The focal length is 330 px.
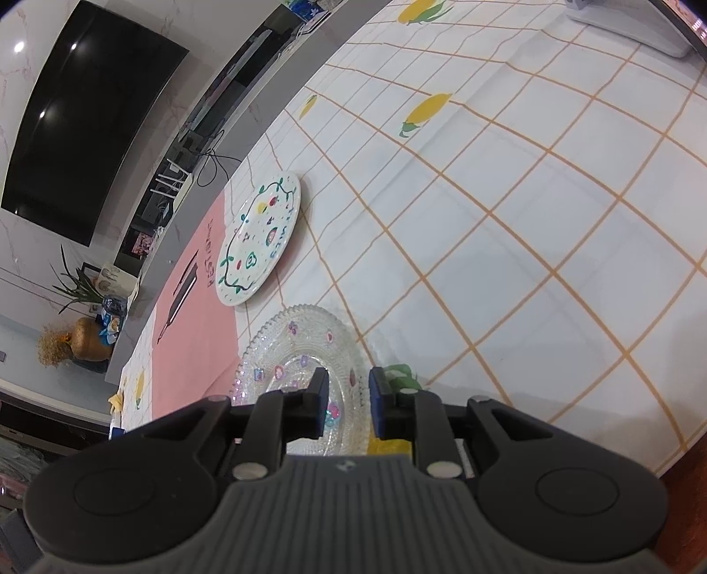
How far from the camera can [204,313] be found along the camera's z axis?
1.223ft

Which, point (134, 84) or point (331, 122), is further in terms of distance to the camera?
point (134, 84)

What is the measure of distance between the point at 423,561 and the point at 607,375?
103 millimetres

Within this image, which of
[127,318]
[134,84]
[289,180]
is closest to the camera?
[289,180]

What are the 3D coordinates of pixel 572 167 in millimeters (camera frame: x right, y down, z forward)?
(108, -63, 124)

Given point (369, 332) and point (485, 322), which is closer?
point (485, 322)

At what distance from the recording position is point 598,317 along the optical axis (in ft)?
0.33

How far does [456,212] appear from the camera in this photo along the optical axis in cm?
16.7

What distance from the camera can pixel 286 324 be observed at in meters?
0.20

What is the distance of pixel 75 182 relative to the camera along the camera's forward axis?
45.76 inches

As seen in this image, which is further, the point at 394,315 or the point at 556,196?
the point at 394,315

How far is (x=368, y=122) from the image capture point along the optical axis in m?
0.26

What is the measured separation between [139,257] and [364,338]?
200.7 centimetres

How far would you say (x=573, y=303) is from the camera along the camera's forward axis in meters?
0.11

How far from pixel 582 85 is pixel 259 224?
310 mm

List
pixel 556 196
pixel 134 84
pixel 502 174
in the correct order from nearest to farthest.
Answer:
pixel 556 196 → pixel 502 174 → pixel 134 84

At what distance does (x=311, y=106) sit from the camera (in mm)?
373

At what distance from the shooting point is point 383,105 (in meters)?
0.26

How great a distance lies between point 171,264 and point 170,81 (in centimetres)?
94.5

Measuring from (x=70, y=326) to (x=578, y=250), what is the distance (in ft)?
8.79

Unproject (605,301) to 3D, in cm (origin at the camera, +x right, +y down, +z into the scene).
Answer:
(10.0, 0.1, 10.1)

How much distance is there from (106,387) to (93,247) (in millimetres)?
1191

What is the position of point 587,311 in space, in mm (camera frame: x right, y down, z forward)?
(94, 5, 105)
